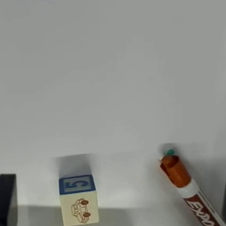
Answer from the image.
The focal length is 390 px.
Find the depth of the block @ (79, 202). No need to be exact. 31 centimeters
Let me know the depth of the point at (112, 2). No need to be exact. 30 centimeters
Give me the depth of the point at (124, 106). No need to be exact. 32 centimeters
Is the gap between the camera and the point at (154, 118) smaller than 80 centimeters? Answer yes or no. Yes
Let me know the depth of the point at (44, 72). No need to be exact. 30 centimeters
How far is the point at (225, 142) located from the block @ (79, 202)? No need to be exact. 13 centimeters
